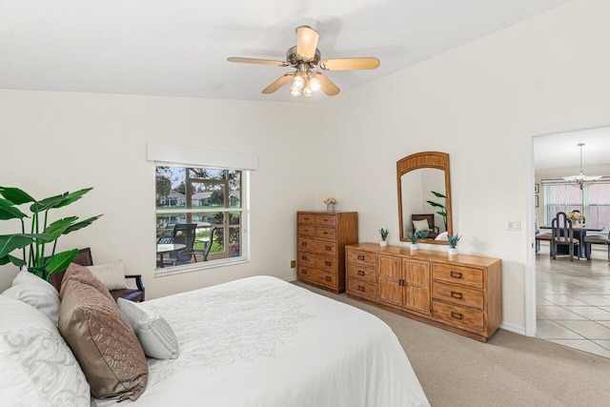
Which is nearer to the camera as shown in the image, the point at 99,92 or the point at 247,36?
the point at 247,36

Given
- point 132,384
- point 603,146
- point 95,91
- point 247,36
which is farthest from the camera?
point 603,146

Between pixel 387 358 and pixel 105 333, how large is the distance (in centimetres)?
143

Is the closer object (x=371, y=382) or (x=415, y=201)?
(x=371, y=382)

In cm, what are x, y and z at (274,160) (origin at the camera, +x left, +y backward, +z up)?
(49, -481, 70)

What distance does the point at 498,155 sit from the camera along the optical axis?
3166 millimetres

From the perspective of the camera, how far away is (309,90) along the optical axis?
2529 millimetres

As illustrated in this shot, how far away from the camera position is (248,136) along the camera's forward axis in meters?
4.52

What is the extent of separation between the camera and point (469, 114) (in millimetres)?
3373

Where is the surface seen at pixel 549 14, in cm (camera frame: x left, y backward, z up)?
(-232, -279, 179)

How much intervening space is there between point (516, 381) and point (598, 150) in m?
6.79

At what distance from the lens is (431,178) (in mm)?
3748

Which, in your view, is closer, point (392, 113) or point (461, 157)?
point (461, 157)

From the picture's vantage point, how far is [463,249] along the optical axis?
347cm

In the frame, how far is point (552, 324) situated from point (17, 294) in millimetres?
4496

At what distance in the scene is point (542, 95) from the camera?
2.87 metres

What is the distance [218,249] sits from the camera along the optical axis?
4426mm

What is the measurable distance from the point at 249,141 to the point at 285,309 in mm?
3112

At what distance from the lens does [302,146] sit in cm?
517

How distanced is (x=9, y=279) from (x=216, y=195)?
2.36 m

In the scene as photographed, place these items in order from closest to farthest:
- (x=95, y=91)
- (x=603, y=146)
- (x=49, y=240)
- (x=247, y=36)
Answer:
(x=49, y=240), (x=247, y=36), (x=95, y=91), (x=603, y=146)

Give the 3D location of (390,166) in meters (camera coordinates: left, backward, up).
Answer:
(-1.21, -4.19, 0.53)

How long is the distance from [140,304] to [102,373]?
1136 mm
